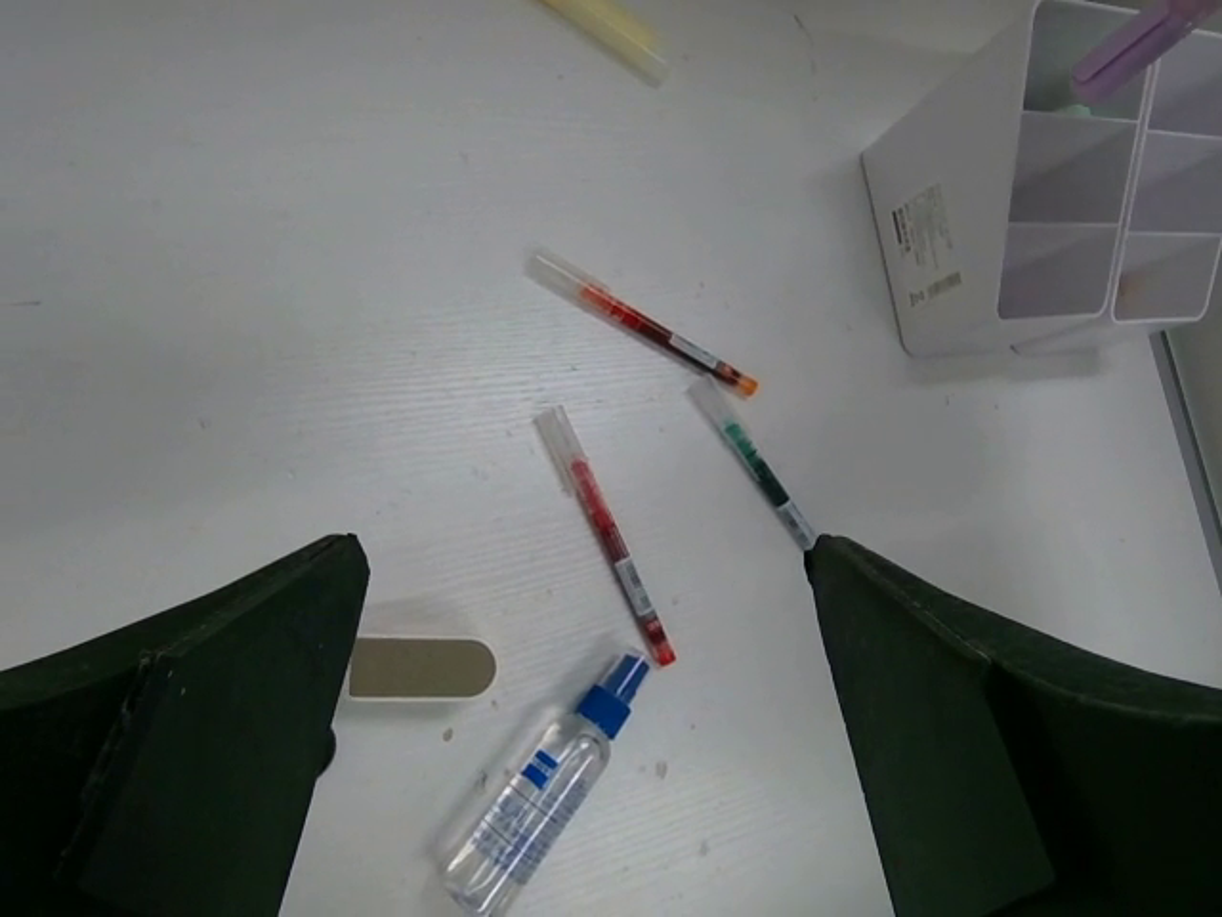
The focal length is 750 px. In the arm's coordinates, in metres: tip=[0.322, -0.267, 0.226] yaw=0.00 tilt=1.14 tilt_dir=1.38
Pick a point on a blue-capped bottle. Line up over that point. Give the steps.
Blue-capped bottle: at (499, 858)
Where the gripper would land: (434, 595)
Offset right in the picture: about 0.029 m
Offset up in the picture: about -0.110 m
Picture right, in the arm's axes = (cos(yaw), sin(yaw)) = (cos(0.00), sin(0.00)) = (1.000, 0.000)
Picture up, in the arm's axes = (-sin(yaw), cos(yaw)) = (0.000, 1.000)
Move = offset right * picture right + offset up * picture up = 0.029 * (1.000, 0.000) + (-0.110) * (0.000, 1.000) = (0.029, -0.110) m
Goal = tip + move = (0.322, -0.267) + (0.029, -0.110) = (0.351, -0.377) m
Length of the move = sqrt(0.029^2 + (-0.110)^2) = 0.114 m
Lined up already (within 0.02 m)? 0.114 >= 0.02, so no
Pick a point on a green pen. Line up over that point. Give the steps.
Green pen: at (707, 396)
Where the gripper would land: (434, 595)
Offset right in the picture: about 0.142 m
Offset up in the picture: about 0.109 m
Picture right, in the arm's axes = (cos(yaw), sin(yaw)) = (cos(0.00), sin(0.00)) = (1.000, 0.000)
Picture up, in the arm's axes = (-sin(yaw), cos(yaw)) = (0.000, 1.000)
Move = offset right * picture right + offset up * picture up = 0.142 * (1.000, 0.000) + 0.109 * (0.000, 1.000) = (0.142, 0.109) m
Goal = tip + move = (0.322, -0.267) + (0.142, 0.109) = (0.464, -0.158) m
Length of the move = sqrt(0.142^2 + 0.109^2) = 0.179 m
Lined up already (within 0.02 m)? 0.179 >= 0.02, so no
